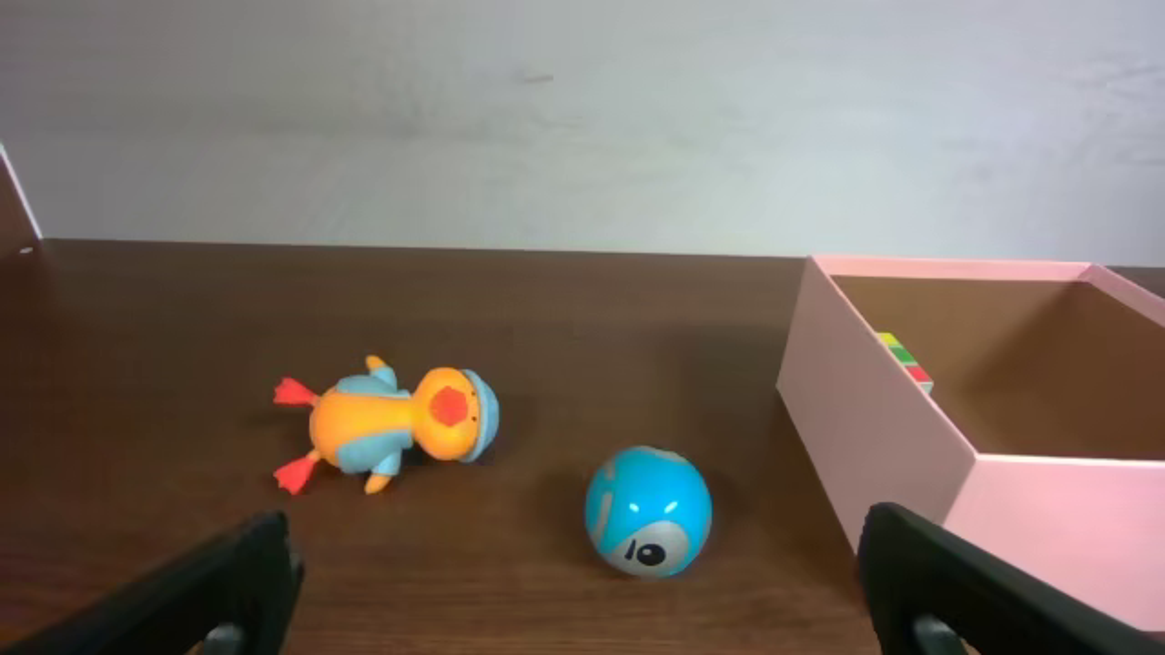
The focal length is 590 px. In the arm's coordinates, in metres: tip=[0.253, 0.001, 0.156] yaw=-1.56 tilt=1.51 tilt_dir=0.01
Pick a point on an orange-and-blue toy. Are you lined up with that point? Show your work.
Orange-and-blue toy: pixel (370, 417)
Spot straight below the gripper: below the picture
Gap right in the picture: about -0.109 m
Gap up in the picture: about 0.181 m
Picture right, in the arm's axes = (cos(yaw), sin(yaw)) = (cos(-1.56), sin(-1.56)) = (0.011, -1.000)
Picture up, in the arm's axes = (-sin(yaw), cos(yaw)) = (1.000, 0.011)
Move = gap right * picture right + gap up * picture up = -0.109 * (0.011, -1.000) + 0.181 * (1.000, 0.011) = (0.180, 0.111) m
Target = tip + move = (0.253, 0.001) + (0.180, 0.111) = (0.433, 0.112) m
Length of the move = sqrt(0.180^2 + 0.111^2) = 0.211 m
Lined up (within 0.02 m)? 0.211 >= 0.02, so no
